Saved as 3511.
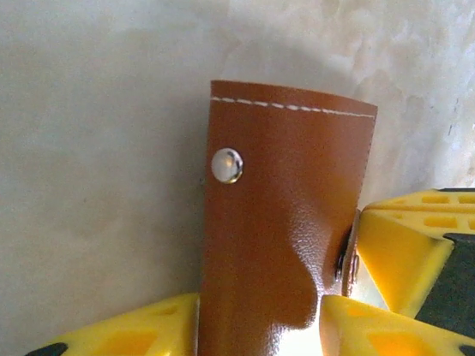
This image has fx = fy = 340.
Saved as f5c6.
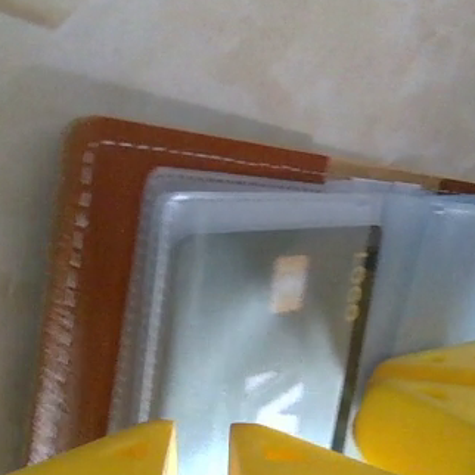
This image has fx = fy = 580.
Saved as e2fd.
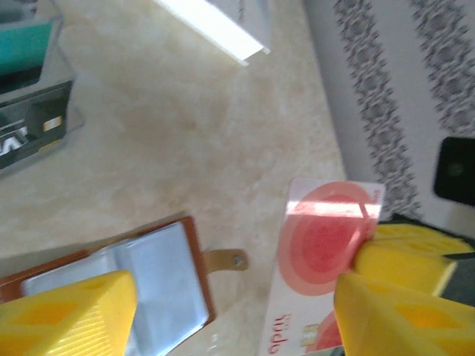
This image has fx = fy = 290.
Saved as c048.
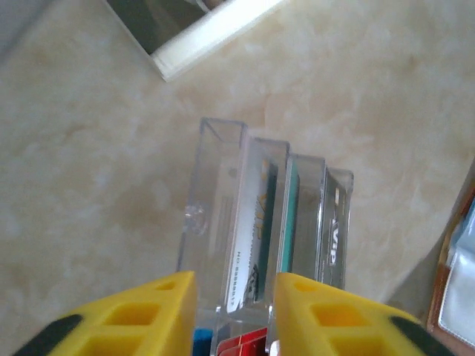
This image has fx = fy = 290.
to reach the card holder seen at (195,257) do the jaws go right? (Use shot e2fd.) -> nope
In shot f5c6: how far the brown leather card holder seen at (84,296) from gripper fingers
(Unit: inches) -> approximately 1.3 in
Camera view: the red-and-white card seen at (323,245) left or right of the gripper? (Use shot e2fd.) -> right
